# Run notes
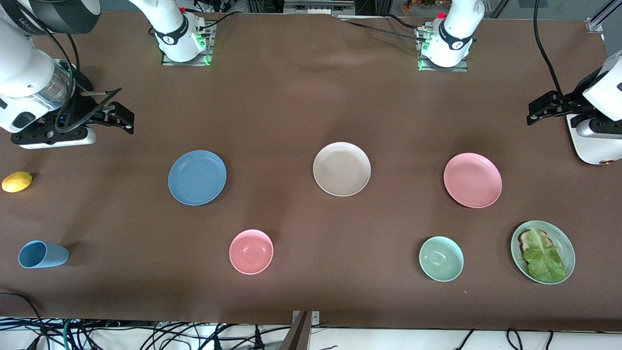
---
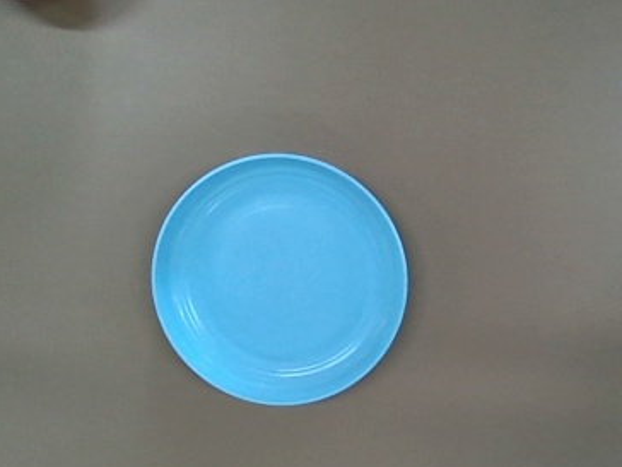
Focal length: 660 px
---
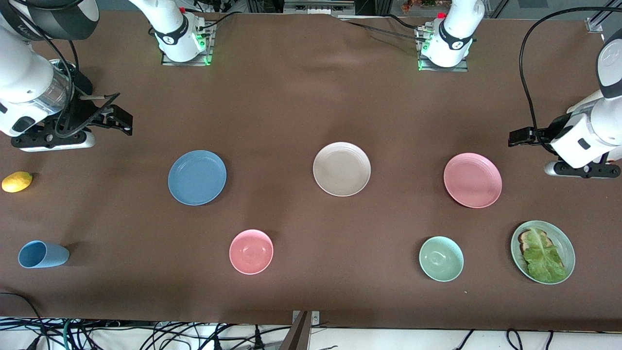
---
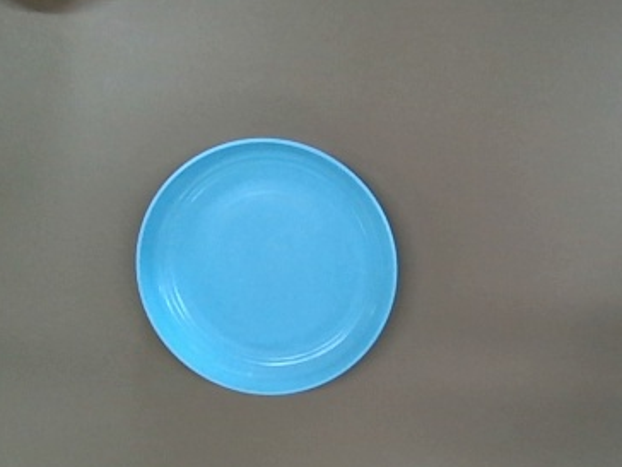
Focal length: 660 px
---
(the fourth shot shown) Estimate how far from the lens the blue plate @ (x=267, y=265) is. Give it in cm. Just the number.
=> 53.3
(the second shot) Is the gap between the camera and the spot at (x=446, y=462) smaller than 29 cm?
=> No.
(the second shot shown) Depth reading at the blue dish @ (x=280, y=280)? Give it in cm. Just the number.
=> 54.1
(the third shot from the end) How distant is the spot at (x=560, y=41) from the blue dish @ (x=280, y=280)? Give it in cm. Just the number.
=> 28.8
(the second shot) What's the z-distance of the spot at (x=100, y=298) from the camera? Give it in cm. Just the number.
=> 55.9
